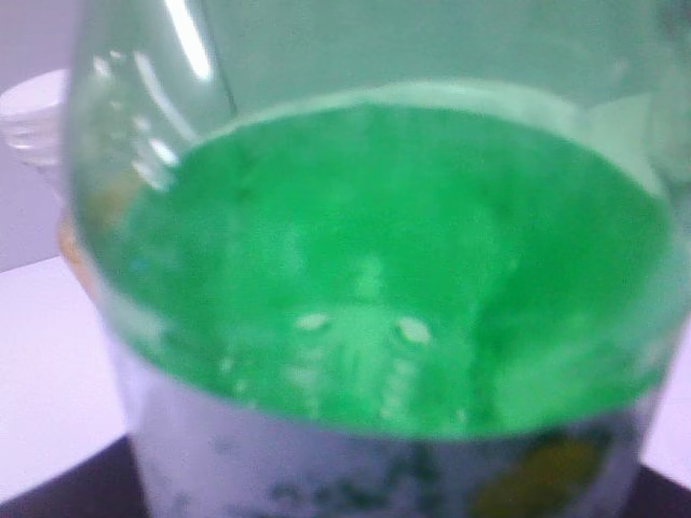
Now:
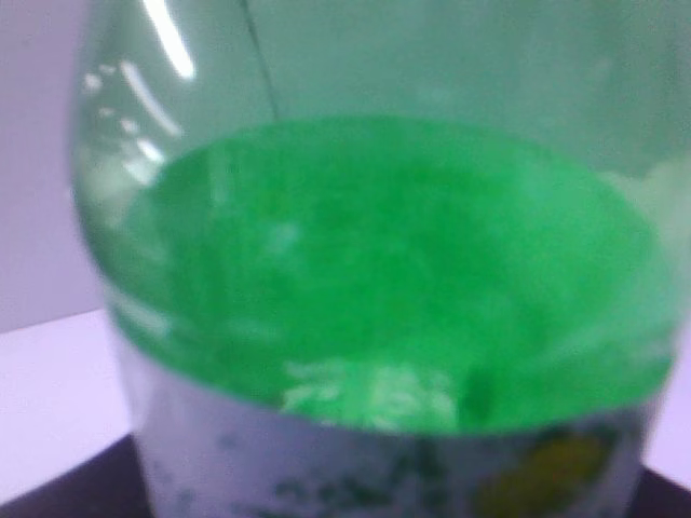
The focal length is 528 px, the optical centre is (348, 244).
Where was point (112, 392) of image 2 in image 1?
[92, 341]
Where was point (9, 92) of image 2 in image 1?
out of view
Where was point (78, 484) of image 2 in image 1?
on the gripper
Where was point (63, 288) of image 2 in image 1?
[23, 245]
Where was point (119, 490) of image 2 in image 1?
on the gripper
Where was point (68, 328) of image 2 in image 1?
[35, 284]
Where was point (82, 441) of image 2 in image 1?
[67, 390]
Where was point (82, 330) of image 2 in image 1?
[50, 285]
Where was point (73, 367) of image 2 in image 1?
[46, 321]
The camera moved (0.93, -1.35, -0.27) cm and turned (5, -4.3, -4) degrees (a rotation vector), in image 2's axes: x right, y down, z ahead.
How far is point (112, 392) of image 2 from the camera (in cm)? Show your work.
In image 1: (92, 341)
Lens distortion: small
Corrected for the turn = (92, 341) rotated by (-5, 4.3, 4) degrees = (128, 369)
Parallax in y = 369 - 392 = -23 px
Pixels from centre = 369 - 244 = 125 px
Depth = (focal length * move down - pixels from centre * move ahead) / parallax = (528 * (-1.35) - 125 * (-0.27)) / (-23) = (-712.8 - (-33.75)) / (-23) = -679.05 / (-23) = 29.5 cm
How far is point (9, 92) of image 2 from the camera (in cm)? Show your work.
In image 1: out of view, so can't triangulate
Depth ≈ 32.4 cm
